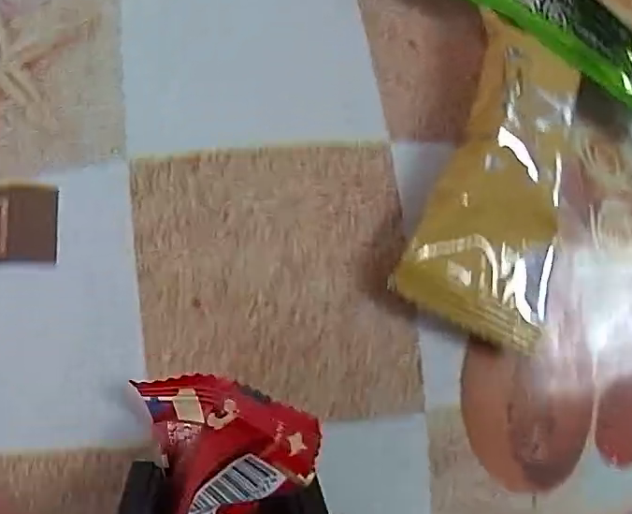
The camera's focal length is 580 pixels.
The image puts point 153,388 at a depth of 10.8 centimetres.
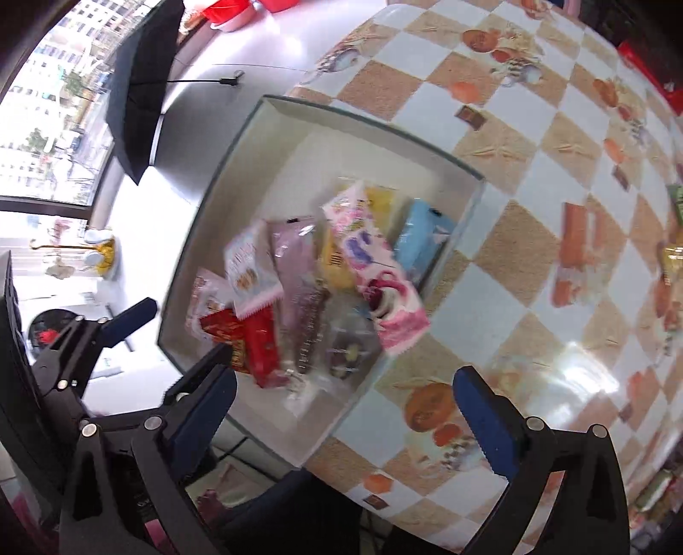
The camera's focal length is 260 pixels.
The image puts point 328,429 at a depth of 21.4 centimetres.
